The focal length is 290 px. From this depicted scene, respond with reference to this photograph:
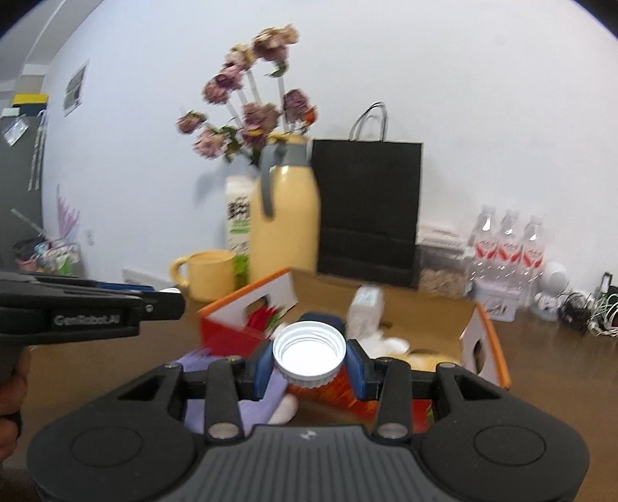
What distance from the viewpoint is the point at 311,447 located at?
0.051m

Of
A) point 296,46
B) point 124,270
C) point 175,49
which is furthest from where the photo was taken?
point 124,270

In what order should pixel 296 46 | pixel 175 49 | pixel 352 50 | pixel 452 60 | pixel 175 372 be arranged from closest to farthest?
pixel 175 372
pixel 452 60
pixel 352 50
pixel 296 46
pixel 175 49

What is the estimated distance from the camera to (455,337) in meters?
0.412

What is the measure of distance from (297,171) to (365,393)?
470mm

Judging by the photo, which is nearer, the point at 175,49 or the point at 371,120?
the point at 371,120

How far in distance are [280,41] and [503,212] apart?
1.950 feet

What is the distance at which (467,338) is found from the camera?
37.7cm

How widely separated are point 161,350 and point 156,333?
50 mm

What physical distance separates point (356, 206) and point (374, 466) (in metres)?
0.582

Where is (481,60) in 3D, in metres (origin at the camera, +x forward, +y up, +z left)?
(0.453, 0.538, -0.422)

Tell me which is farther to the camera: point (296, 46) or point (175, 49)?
point (175, 49)

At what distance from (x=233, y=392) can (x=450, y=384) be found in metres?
0.064

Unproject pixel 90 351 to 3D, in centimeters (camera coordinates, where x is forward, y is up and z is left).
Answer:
(31.4, -10.4, 31.3)

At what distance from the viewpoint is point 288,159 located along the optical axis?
49.2 centimetres

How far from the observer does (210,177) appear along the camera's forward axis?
845mm

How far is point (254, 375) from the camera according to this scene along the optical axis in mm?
96

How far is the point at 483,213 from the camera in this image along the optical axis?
1.839 feet

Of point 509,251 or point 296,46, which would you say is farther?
point 296,46

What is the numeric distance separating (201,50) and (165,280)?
0.901 m

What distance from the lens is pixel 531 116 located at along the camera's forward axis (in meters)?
0.448

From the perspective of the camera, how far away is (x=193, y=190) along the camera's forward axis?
88.4cm

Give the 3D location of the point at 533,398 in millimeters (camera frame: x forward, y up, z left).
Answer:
(261, -153, -287)
